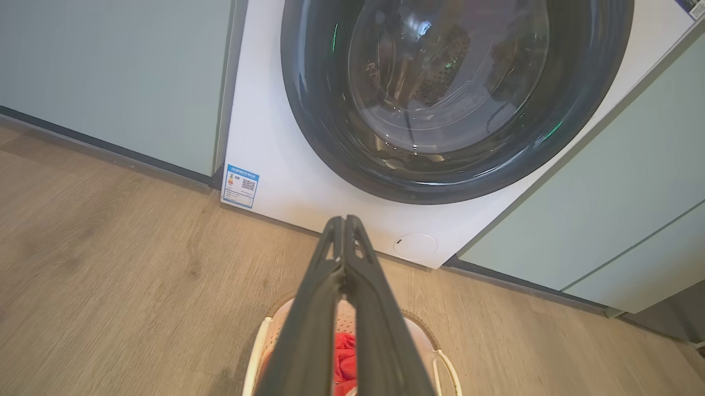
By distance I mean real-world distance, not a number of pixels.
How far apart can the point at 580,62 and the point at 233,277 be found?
70.8 centimetres

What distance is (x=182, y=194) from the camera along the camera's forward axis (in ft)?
2.123

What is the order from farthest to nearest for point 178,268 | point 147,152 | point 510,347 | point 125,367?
point 510,347 > point 147,152 > point 178,268 > point 125,367

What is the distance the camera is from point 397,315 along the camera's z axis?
67 millimetres

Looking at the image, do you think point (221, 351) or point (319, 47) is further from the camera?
point (221, 351)

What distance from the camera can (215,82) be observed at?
18.17 inches

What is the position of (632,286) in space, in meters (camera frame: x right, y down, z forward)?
(0.950, 0.327, 0.863)

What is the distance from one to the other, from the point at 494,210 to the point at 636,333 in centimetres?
105.8

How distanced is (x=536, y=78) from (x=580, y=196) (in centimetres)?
34.3

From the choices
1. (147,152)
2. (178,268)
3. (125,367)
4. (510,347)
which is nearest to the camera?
(125,367)

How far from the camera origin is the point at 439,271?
817 mm

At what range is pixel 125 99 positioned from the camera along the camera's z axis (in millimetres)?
490

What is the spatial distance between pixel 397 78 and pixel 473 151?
19.0 centimetres

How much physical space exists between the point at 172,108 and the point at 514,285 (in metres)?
1.100

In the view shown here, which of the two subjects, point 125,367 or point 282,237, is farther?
point 282,237

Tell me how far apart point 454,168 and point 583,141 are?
25.8cm

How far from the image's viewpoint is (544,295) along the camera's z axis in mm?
923

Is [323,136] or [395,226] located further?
[395,226]

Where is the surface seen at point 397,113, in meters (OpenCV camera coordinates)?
(0.085, -0.141, 0.494)

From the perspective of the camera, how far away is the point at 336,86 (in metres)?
0.440

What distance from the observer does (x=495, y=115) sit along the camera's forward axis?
469 millimetres

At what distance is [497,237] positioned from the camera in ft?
2.267

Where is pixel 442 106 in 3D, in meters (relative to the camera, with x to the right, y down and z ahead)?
(0.164, -0.150, 0.485)
